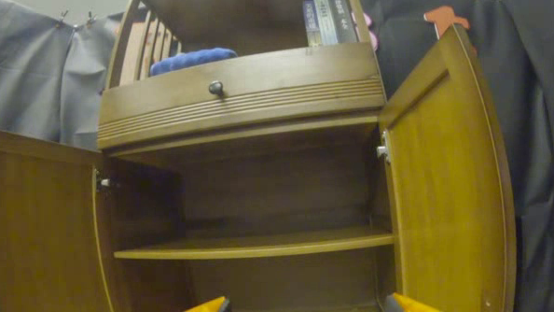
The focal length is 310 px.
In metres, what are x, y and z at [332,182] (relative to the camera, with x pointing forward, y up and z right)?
(0.798, -0.081, 0.150)

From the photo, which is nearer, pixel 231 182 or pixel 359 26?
pixel 359 26

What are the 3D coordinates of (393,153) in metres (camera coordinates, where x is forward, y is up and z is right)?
(0.416, 0.006, 0.170)

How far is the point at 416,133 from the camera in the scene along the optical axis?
31.9 centimetres

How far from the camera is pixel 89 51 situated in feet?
3.135

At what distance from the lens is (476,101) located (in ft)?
0.608

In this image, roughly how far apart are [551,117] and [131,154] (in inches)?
50.19

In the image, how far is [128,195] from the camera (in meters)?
0.590

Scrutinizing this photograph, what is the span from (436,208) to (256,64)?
1.285ft

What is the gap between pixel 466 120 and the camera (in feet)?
0.665

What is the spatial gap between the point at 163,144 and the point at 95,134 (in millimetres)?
509

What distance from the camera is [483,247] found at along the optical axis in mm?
185

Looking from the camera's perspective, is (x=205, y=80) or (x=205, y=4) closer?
(x=205, y=80)

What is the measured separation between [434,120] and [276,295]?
77.0 centimetres

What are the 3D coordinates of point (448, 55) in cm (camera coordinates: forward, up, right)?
(21.3, 10.1, 14.3)

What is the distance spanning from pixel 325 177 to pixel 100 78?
893 millimetres

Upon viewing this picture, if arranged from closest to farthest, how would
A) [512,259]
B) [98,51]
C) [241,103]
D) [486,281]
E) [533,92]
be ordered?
[512,259] < [486,281] < [241,103] < [533,92] < [98,51]

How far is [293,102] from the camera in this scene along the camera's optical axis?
1.570 feet

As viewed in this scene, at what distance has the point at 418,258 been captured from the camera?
33.3 cm

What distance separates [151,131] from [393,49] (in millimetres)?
790

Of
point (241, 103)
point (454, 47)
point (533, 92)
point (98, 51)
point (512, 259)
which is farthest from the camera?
point (98, 51)

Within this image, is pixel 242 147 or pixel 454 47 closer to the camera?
pixel 454 47

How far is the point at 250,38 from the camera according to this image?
925mm
